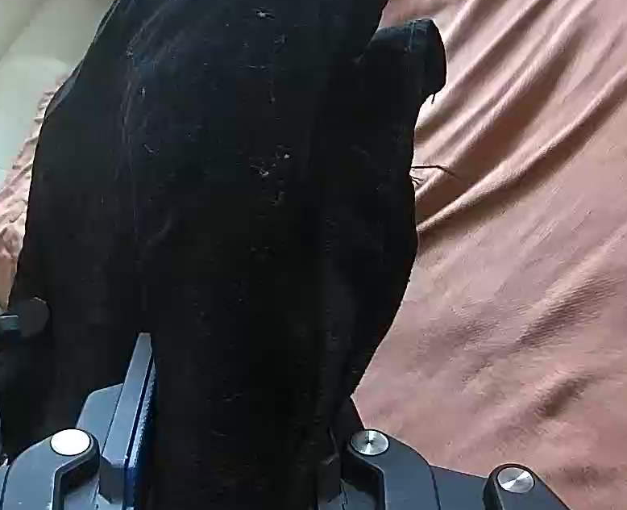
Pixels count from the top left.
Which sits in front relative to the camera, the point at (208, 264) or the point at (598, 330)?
the point at (208, 264)

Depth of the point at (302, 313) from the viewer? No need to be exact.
9 cm

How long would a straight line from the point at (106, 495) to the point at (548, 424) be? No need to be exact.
14 cm

